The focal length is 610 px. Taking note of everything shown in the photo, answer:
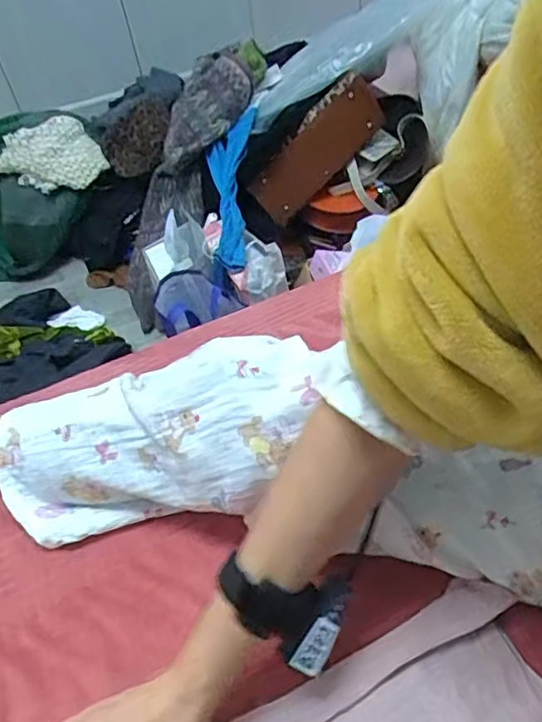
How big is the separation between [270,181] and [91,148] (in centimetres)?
50.6

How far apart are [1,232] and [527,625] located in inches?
59.59

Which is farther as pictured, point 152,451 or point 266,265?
point 266,265

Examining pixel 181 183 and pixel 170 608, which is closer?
pixel 170 608

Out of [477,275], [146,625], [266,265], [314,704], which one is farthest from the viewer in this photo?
[266,265]

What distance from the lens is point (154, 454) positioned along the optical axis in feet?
1.740

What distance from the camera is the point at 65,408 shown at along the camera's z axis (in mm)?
576

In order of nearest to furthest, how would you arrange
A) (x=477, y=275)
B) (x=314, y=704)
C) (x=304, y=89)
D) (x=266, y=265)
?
(x=477, y=275), (x=314, y=704), (x=266, y=265), (x=304, y=89)

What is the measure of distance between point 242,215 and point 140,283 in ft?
1.017

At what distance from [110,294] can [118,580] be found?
3.549 ft

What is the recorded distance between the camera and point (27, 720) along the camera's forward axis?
0.469m

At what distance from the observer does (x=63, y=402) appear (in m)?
0.586

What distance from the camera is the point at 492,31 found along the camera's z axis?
1.197m

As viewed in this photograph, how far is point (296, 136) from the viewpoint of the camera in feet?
4.302

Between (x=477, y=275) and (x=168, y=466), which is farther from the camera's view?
(x=168, y=466)

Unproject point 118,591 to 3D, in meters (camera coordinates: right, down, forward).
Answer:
(-0.133, 0.200, 0.528)

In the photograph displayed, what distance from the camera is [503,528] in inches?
18.01

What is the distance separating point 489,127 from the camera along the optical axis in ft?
0.882

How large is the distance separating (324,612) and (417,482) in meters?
0.122

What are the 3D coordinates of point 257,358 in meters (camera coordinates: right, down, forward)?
(-0.011, -0.002, 0.498)

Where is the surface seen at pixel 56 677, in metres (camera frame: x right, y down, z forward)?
(-0.172, 0.253, 0.486)

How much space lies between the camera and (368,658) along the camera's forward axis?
46.6cm

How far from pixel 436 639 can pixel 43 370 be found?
98.9 centimetres
